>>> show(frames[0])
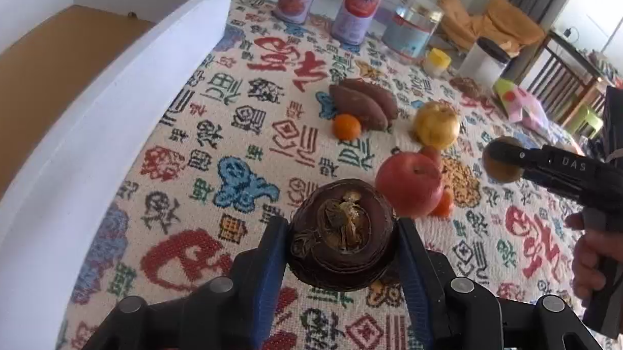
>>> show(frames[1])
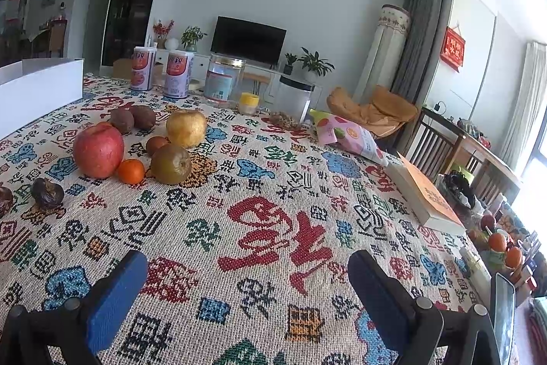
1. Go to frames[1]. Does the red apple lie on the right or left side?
left
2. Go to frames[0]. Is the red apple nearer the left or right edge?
right
